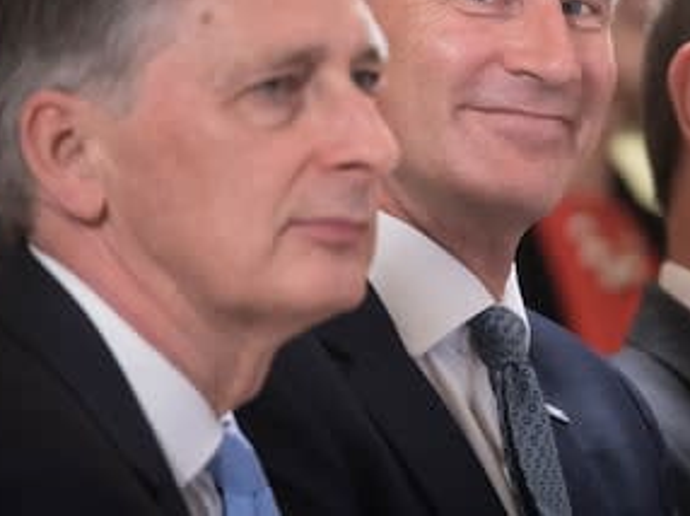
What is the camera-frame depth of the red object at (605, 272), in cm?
662.1
